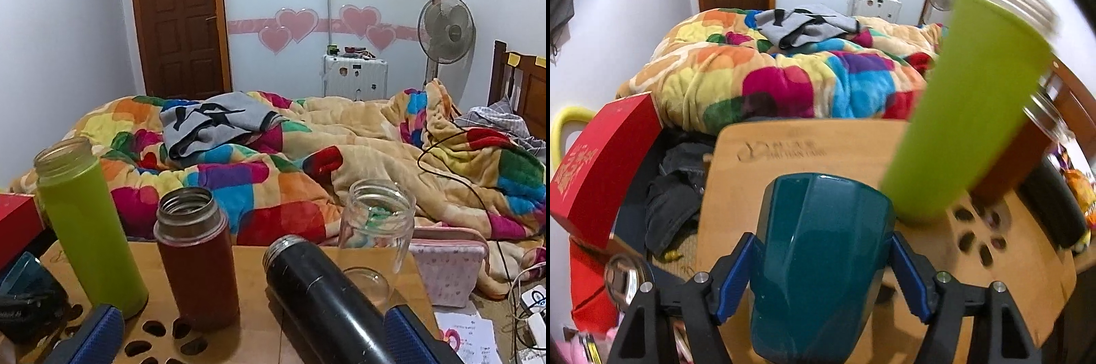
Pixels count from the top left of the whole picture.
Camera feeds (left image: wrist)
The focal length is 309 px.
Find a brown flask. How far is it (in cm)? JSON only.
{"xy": [199, 261], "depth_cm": 23.1}
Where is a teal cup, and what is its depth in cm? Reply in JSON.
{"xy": [24, 273], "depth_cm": 25.7}
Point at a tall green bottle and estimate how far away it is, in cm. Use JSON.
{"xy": [89, 226], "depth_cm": 23.4}
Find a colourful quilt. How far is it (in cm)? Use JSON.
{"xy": [308, 171], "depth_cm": 67.4}
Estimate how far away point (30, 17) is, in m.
1.159
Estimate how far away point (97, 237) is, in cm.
24.3
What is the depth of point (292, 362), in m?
0.250
